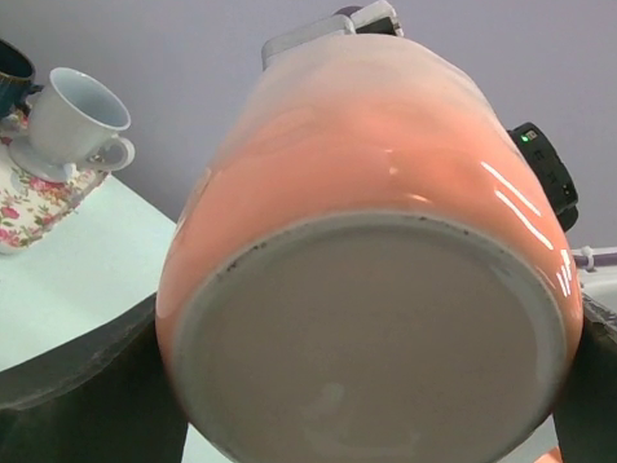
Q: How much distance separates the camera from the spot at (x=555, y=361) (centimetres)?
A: Around 9.8 centimetres
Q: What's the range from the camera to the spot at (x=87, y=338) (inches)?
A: Around 4.2 inches
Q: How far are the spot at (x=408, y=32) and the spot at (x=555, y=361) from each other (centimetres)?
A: Around 63.7 centimetres
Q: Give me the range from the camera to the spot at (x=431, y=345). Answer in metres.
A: Around 0.098 metres
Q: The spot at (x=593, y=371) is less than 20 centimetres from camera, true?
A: Yes
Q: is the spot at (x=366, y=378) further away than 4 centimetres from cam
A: Yes
